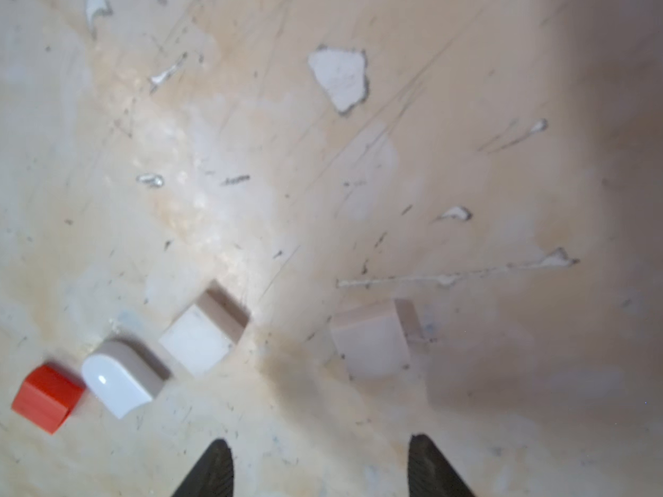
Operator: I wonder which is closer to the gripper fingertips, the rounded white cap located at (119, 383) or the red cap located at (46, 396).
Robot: the rounded white cap
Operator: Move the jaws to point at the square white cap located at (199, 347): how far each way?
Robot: 3.4 cm to the left and 2.2 cm up
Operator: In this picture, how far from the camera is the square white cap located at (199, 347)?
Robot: 9.9 cm
